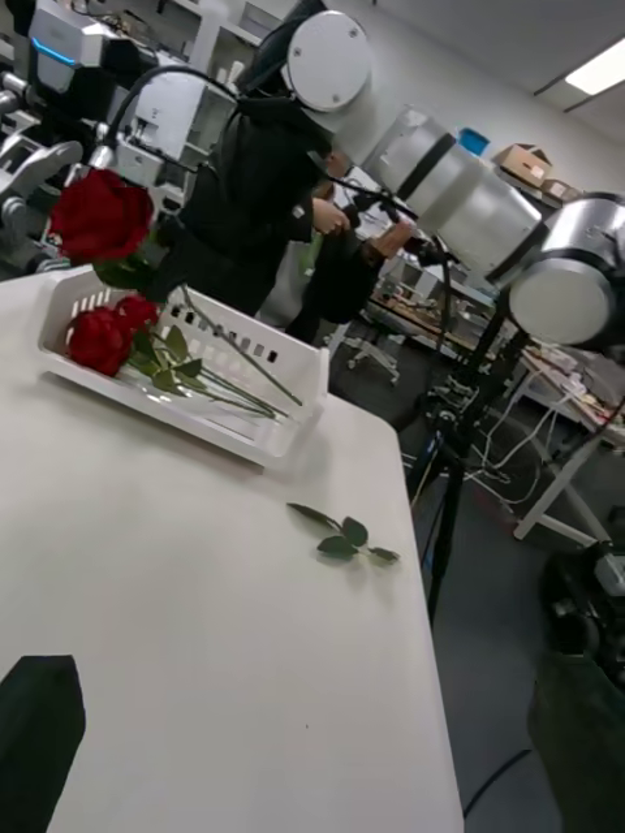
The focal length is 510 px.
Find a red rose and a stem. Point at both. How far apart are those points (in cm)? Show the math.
Red rose: at (98, 215), depth ≈ 42.4 cm
Stem: at (215, 331), depth ≈ 83.5 cm
Offset across the image ≈ 3.6 cm
Depth offset = 83.5 - 42.4 = 41.1 cm
Distance = sqrt(offset across the image^2 + depth offset^2) = sqrt(3.6^2 + 41.1^2) = 41.3 cm
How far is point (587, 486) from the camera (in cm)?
360.8
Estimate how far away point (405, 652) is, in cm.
50.4
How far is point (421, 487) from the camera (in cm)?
119.1
